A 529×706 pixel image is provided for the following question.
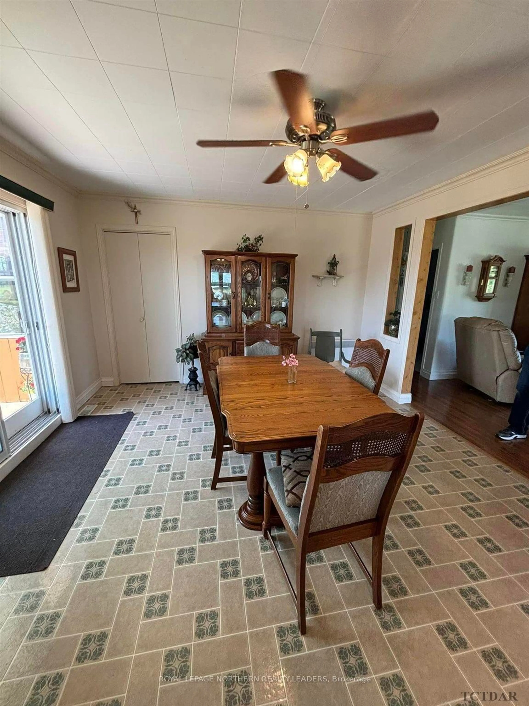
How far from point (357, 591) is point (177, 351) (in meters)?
3.23

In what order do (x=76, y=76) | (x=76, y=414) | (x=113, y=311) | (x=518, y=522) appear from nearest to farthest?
(x=76, y=76) < (x=518, y=522) < (x=76, y=414) < (x=113, y=311)

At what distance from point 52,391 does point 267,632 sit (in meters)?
2.98

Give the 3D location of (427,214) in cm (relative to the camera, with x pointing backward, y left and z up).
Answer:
(-313, -184, 156)

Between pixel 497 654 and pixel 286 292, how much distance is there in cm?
357

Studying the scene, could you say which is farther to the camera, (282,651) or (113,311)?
(113,311)

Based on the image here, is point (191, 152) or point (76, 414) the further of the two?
point (76, 414)

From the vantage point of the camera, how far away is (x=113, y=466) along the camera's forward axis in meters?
2.30

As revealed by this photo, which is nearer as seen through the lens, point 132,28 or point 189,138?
point 132,28

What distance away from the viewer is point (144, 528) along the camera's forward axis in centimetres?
172

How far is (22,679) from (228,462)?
4.91ft

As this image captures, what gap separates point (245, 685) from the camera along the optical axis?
1.05 meters

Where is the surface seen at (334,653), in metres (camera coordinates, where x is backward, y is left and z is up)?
(-1.15, -0.29, -1.25)

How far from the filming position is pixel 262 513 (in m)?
1.75

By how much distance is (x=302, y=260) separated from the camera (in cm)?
416

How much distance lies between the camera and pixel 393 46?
1205 millimetres

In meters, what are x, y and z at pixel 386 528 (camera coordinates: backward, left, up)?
(-1.66, -0.73, -1.05)

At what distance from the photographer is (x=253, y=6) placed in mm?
1041

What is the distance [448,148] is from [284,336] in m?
2.45

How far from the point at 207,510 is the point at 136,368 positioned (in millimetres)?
2828

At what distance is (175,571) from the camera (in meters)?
1.46

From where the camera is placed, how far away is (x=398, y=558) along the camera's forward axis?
5.13 feet

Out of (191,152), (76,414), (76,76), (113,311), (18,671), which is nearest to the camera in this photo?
(18,671)
